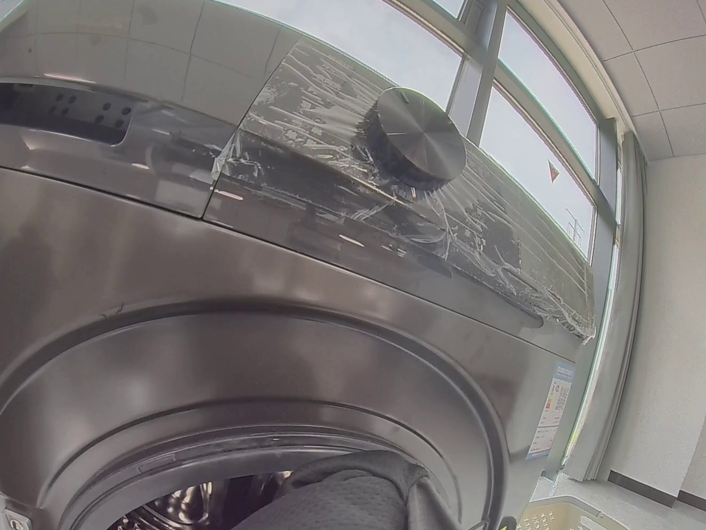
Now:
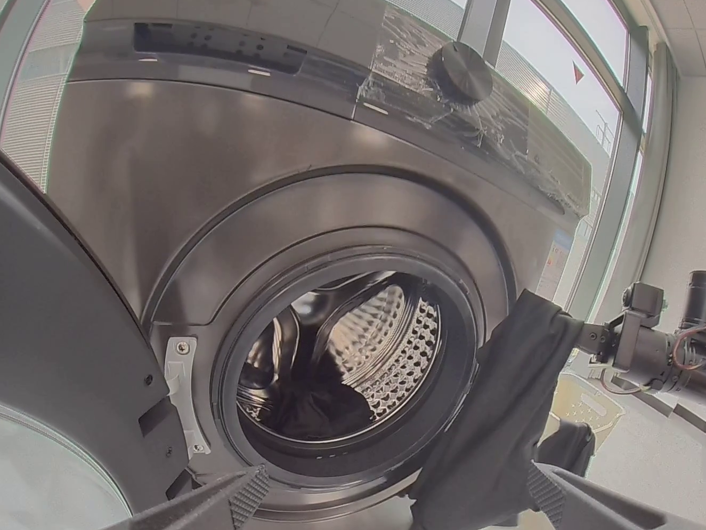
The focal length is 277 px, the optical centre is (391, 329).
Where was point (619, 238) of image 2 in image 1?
[603, 331]
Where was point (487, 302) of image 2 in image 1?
[464, 482]
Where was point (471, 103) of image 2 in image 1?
[431, 187]
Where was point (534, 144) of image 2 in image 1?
[527, 251]
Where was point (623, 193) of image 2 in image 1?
[603, 286]
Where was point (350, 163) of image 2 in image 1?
[198, 298]
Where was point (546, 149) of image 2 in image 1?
[544, 255]
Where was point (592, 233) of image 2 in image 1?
hidden
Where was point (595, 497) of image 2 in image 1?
on the gripper
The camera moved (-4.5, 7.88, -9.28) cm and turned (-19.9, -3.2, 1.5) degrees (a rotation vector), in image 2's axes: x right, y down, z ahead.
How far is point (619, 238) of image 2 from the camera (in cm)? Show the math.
Same point in image 1: (603, 331)
Lens distortion: too large to triangulate
Estimated depth ≈ 158.0 cm
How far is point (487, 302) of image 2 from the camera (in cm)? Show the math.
Same point in image 1: (464, 482)
Lens distortion: too large to triangulate
Estimated depth ≈ 33.7 cm
